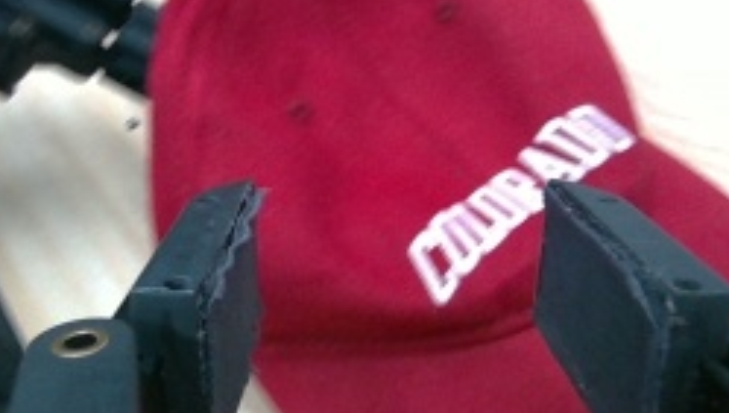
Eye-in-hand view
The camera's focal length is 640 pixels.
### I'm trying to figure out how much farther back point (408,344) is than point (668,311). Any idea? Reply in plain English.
The distance from the camera to point (408,344) exceeds that to point (668,311) by 12.9 centimeters.

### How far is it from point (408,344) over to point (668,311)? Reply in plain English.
The distance of point (408,344) from point (668,311) is about 13.4 centimeters.

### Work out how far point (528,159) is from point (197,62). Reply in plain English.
Point (528,159) and point (197,62) sit about 11.6 centimeters from each other.

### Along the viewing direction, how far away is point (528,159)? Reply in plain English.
Looking through the camera, point (528,159) is about 21.7 centimeters away.

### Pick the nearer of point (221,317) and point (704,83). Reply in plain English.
Comparing how far point (221,317) and point (704,83) are from the camera, the nearer is point (221,317).

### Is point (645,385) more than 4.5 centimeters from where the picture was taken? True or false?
True.

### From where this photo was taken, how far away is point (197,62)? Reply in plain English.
Relative to the camera, point (197,62) sits at a depth of 21.2 centimeters.

